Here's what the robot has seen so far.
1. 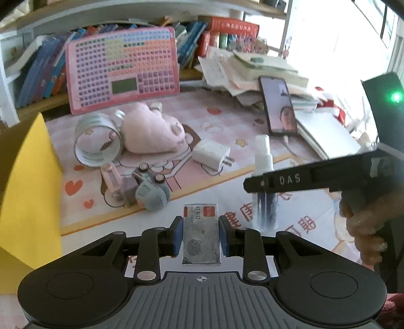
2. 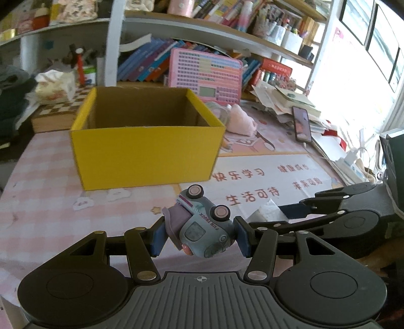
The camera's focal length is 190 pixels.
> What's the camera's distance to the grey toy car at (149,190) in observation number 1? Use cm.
About 22.1 cm
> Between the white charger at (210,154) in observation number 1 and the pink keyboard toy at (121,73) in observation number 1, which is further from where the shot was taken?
The pink keyboard toy
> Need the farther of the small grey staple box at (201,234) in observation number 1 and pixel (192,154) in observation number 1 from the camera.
Pixel (192,154) in observation number 1
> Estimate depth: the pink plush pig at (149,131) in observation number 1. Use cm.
About 27.7 cm
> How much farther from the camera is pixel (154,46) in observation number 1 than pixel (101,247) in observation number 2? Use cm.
35.3 cm
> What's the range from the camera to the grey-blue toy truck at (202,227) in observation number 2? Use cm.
About 12.7 cm
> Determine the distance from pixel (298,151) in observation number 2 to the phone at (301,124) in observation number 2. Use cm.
About 14.6 cm
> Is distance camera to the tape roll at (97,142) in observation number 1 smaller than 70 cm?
Yes
